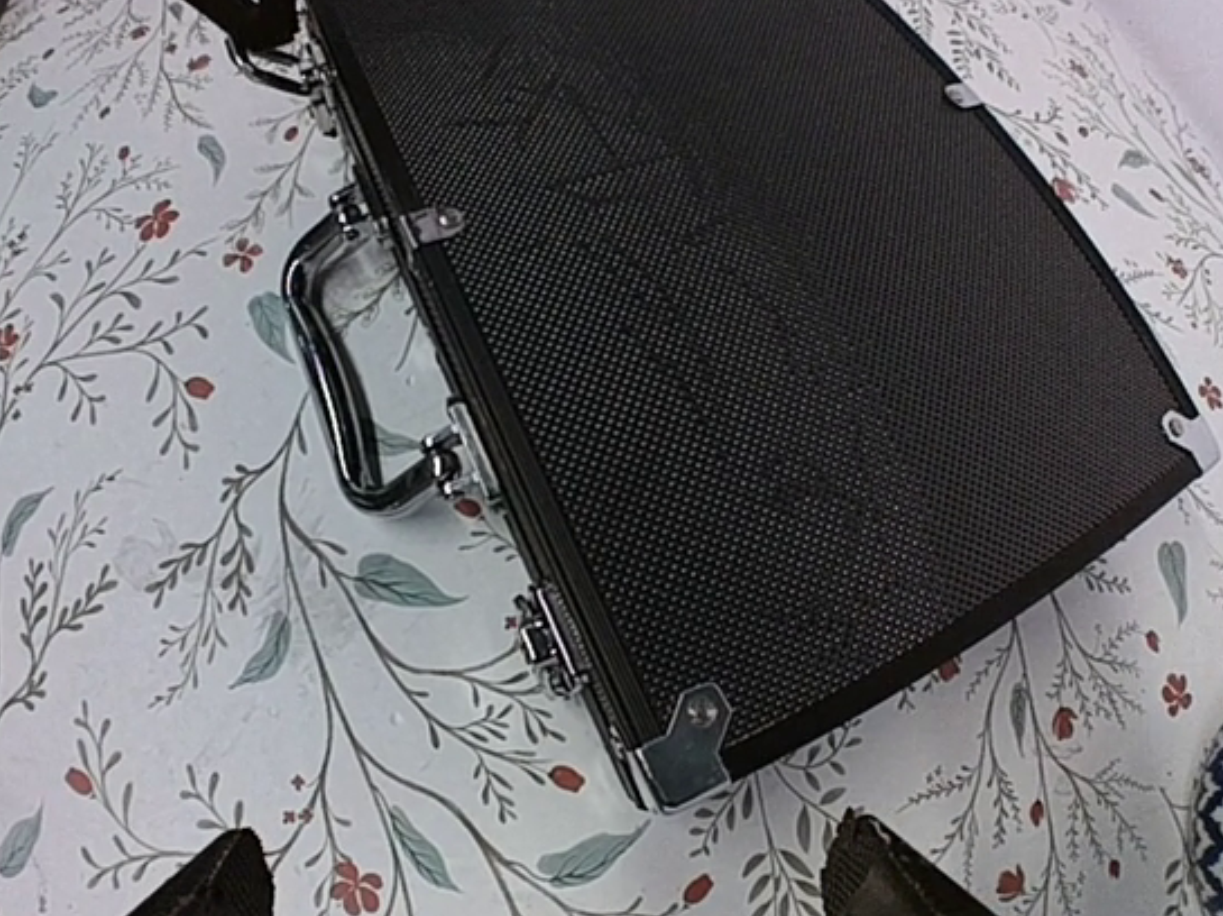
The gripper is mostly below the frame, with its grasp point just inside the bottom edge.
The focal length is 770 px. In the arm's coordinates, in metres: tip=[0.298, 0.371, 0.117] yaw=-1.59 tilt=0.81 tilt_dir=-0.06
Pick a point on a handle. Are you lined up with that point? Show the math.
Handle: pixel (330, 396)
Spot straight below the gripper: (536, 817)
Offset right in the image ≈ -0.060 m
Offset up in the image ≈ 0.122 m
Image right, in the arm's axes = (cos(yaw), sin(yaw)) = (cos(-1.59), sin(-1.59)) = (-0.019, -1.000)
Image up, in the arm's axes = (-sin(yaw), cos(yaw)) = (1.000, -0.019)
Move = offset right × image right + offset up × image up = -0.060 × (-0.019, -1.000) + 0.122 × (1.000, -0.019) = (0.123, 0.058) m
Target = tip + move = (0.298, 0.371) + (0.123, 0.058) = (0.421, 0.429) m
Distance to move = √(0.123² + 0.058²) = 0.136 m
Lined up (within 0.02 m)? 0.136 ≥ 0.02, so no
